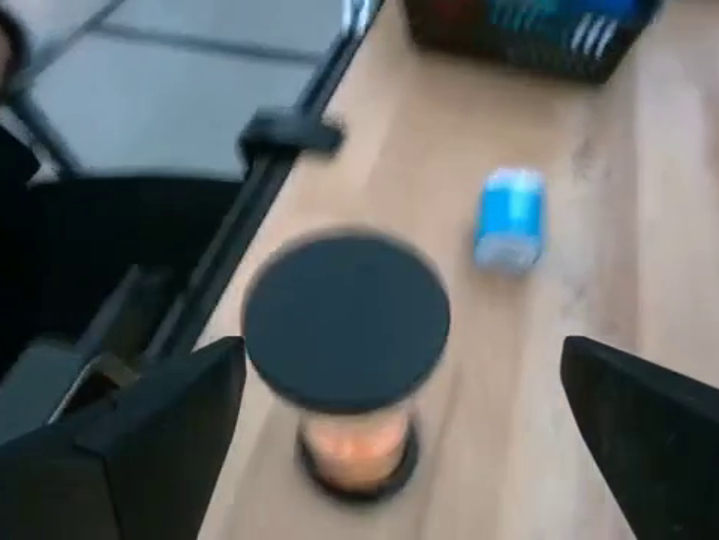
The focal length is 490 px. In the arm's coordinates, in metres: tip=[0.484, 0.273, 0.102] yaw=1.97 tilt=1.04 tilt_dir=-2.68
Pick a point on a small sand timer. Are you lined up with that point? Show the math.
Small sand timer: pixel (348, 305)
Going straight down, the gripper lands at: (403, 355)
Gap right in the picture ≈ -0.011 m
Gap up in the picture ≈ 0.007 m
Picture right, in the arm's axes = (cos(yaw), sin(yaw)) = (cos(1.97), sin(1.97)) = (-0.389, 0.921)
Picture up, in the arm's axes = (-sin(yaw), cos(yaw)) = (-0.921, -0.389)
Move = gap right · picture right + gap up · picture up = -0.011 · (-0.389, 0.921) + 0.007 · (-0.921, -0.389) = (-0.002, -0.013) m
New position = tip + move = (0.484, 0.273) + (-0.002, -0.013) = (0.482, 0.260) m
Length of the move = √((-0.002)² + (-0.013)²) = 0.013 m
Lined up (within 0.02 m)? 0.013 < 0.02, so yes
